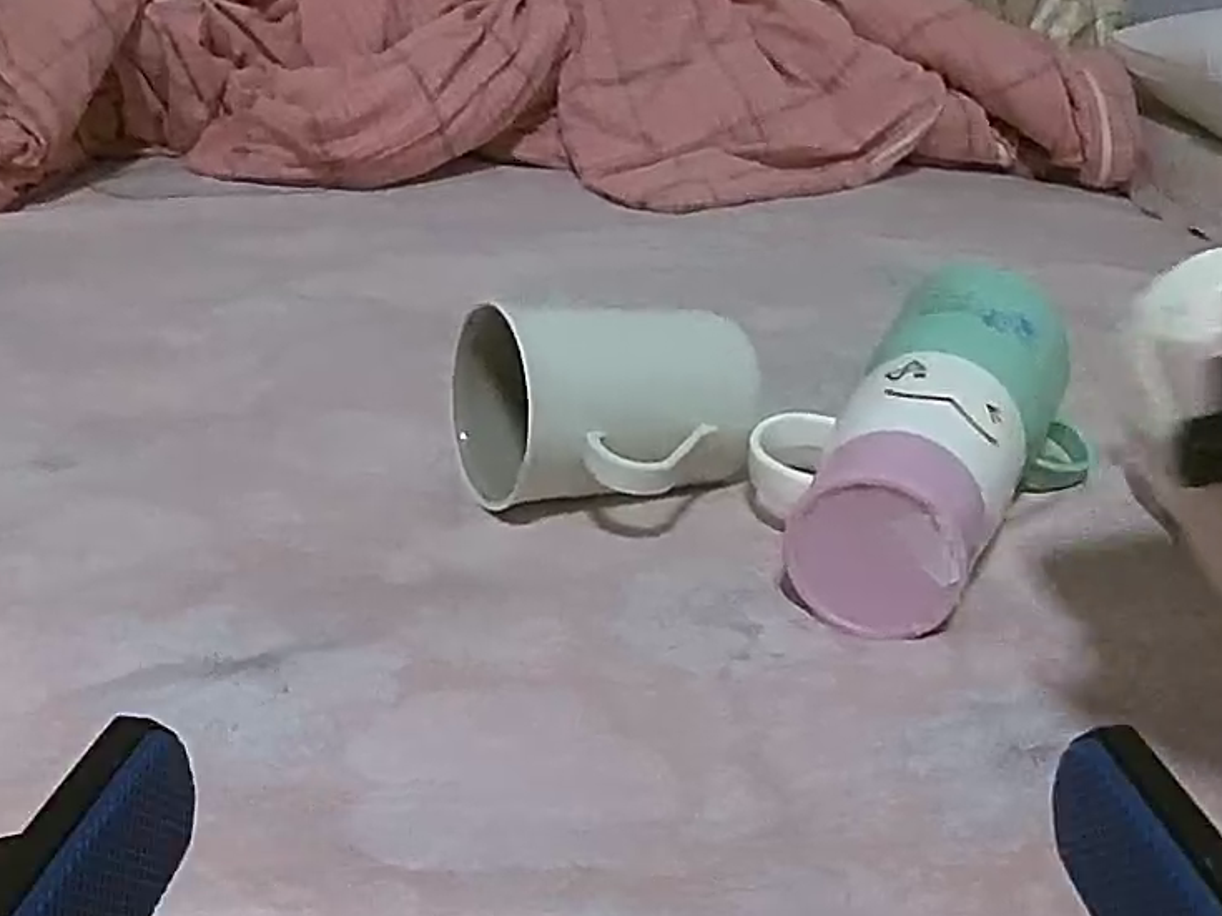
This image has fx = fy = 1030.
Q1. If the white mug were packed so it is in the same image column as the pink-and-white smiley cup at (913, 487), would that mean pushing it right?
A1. Yes

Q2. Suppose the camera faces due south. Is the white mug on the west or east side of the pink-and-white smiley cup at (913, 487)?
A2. East

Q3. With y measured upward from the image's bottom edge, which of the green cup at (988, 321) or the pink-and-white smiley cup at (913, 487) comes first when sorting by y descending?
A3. The green cup

